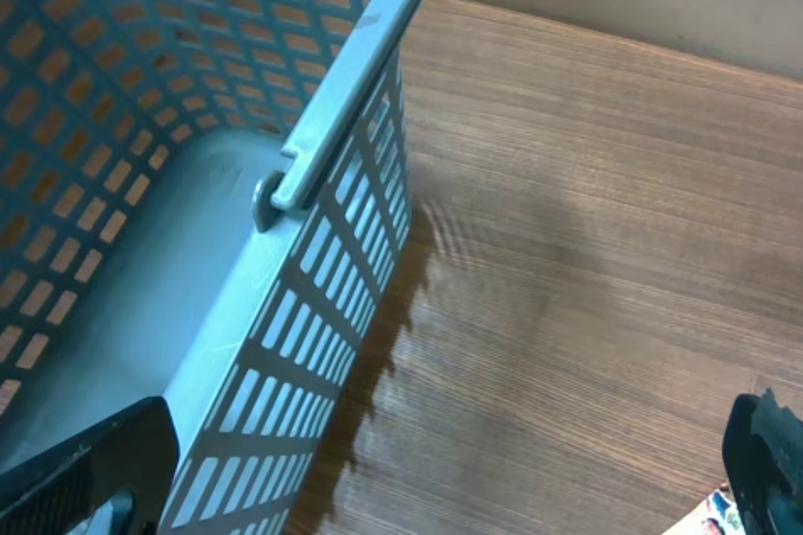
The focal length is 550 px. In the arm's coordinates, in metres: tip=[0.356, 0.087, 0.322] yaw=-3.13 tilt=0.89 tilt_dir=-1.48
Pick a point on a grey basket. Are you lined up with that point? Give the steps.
Grey basket: pixel (334, 113)
Where the gripper would land, going straight down: (493, 469)
Gap right in the picture: about -0.046 m
Gap up in the picture: about 0.110 m
Picture right, in the arm's axes = (cos(yaw), sin(yaw)) = (cos(-3.13), sin(-3.13)) = (-1.000, -0.012)
Picture up, in the arm's axes = (-sin(yaw), cos(yaw)) = (0.012, -1.000)
Move = gap right * picture right + gap up * picture up = -0.046 * (-1.000, -0.012) + 0.110 * (0.012, -1.000) = (0.047, -0.109) m
New position = tip + move = (0.356, 0.087) + (0.047, -0.109) = (0.403, -0.022) m
Length of the move = sqrt(0.047^2 + (-0.109)^2) = 0.119 m
Lined up (within 0.02 m)? 0.119 >= 0.02, so no
